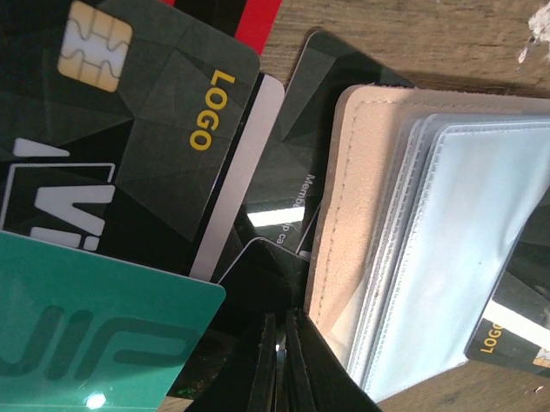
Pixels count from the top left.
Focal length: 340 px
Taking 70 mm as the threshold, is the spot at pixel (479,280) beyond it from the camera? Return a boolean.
True

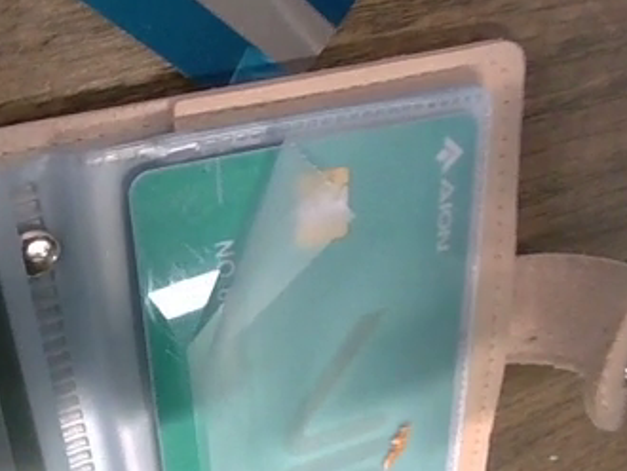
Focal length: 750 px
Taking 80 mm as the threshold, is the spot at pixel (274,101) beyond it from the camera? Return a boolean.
True

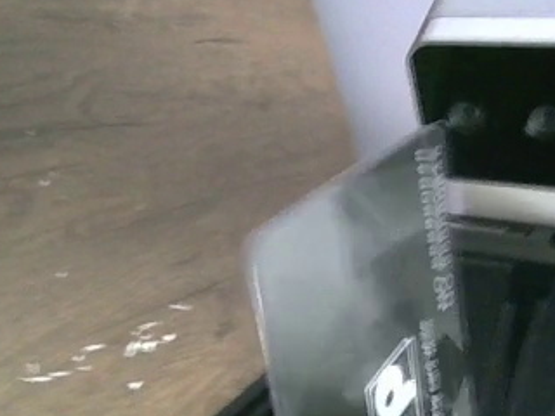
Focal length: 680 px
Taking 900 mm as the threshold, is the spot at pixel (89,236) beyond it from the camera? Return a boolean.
False

